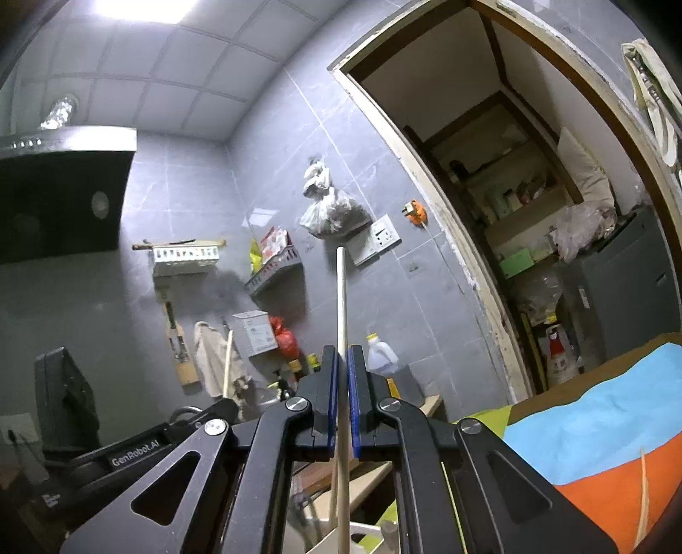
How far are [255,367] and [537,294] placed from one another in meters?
1.77

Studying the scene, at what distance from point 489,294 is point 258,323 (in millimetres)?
763

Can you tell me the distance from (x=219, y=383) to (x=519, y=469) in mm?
854

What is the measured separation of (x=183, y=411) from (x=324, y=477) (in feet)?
1.20

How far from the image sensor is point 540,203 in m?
1.38

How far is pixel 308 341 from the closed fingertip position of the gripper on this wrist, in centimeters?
89.5

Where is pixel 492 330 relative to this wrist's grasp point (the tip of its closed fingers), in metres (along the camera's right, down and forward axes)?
(0.402, 0.082, 0.462)

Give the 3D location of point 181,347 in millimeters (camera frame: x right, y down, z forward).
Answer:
(-514, 208, 731)

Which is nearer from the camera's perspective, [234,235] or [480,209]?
[234,235]

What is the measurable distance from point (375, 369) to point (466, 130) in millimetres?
1929

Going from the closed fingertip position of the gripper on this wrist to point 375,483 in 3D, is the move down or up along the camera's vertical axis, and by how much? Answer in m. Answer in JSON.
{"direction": "down", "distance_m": 0.334}

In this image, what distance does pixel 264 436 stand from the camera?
63 millimetres

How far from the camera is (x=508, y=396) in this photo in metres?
0.56

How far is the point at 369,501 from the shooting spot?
1.196ft

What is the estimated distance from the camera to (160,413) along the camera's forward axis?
1.925ft

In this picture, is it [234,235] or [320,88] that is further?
[234,235]

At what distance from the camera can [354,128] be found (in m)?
0.78

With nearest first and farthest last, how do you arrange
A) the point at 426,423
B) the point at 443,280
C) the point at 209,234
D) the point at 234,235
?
the point at 426,423 < the point at 443,280 < the point at 209,234 < the point at 234,235

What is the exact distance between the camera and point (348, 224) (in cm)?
76.8

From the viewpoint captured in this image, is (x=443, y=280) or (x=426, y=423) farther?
(x=443, y=280)

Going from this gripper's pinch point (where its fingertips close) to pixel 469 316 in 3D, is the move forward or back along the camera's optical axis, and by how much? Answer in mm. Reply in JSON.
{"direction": "forward", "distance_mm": 499}

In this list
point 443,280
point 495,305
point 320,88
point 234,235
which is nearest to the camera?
point 495,305

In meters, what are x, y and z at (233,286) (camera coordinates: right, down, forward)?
(-0.421, 0.009, 0.995)

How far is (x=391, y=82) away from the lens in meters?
1.32

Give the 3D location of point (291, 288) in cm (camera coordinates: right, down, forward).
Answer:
(-18.4, 1.7, 102.7)

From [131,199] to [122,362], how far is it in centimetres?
65.1

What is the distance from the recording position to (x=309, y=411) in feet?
0.25
